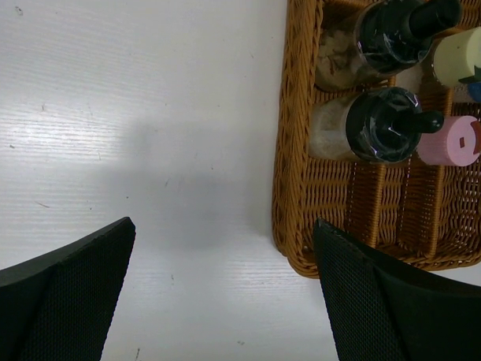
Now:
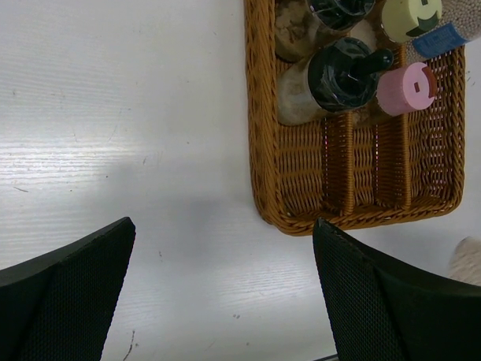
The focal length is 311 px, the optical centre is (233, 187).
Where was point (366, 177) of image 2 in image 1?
[391, 216]
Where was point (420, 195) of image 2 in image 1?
[445, 238]
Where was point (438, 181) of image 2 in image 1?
[467, 228]
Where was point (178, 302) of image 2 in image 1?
[185, 324]
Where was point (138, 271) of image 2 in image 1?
[148, 292]
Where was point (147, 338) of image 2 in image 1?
[151, 356]
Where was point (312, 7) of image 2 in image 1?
[359, 45]
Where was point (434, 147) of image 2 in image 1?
[468, 191]
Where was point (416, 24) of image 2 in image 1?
[472, 73]
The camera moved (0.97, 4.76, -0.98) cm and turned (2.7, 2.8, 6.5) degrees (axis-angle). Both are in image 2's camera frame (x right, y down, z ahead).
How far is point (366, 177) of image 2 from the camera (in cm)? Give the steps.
Same point in image 1: (391, 216)
Lens distortion: small
With the camera's turn undone = (391, 216) rotated by (-2.7, -2.8, -6.5) degrees = (376, 213)
Disparity in y = 213 − 177 = 36 px
Pixels from centre = 213 − 187 = 26 px
Depth = (focal length × move down − pixels from centre × move ahead) ÷ disparity = (311 × 4.76 − 26 × (-0.98)) ÷ 36 = (1480.36 − (-25.48)) ÷ 36 = 1505.84 ÷ 36 = 41.8 cm
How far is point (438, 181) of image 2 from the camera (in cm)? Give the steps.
Same point in image 1: (467, 228)
Lens distortion: small
With the camera's turn undone = (467, 228) rotated by (-2.7, -2.8, -6.5) degrees = (449, 216)
Disparity in y = 216 − 181 = 35 px
Pixels from centre = 216 − 187 = 29 px
Depth = (focal length × move down − pixels from centre × move ahead) ÷ disparity = (311 × 4.76 − 29 × (-0.98)) ÷ 35 = (1480.36 − (-28.42)) ÷ 35 = 1508.78 ÷ 35 = 43.1 cm
